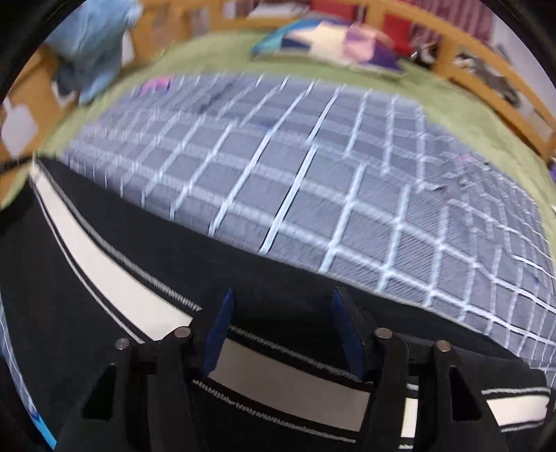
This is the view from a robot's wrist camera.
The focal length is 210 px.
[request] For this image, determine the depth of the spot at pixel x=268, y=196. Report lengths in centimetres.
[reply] 16.7 centimeters
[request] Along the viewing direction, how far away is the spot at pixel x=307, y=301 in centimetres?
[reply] 12.5 centimeters
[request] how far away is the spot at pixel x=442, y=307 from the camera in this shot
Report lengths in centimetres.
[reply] 12.9 centimeters
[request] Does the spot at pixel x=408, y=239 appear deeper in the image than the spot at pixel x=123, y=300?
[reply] yes
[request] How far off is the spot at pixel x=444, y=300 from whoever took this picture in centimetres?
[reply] 13.1 centimeters
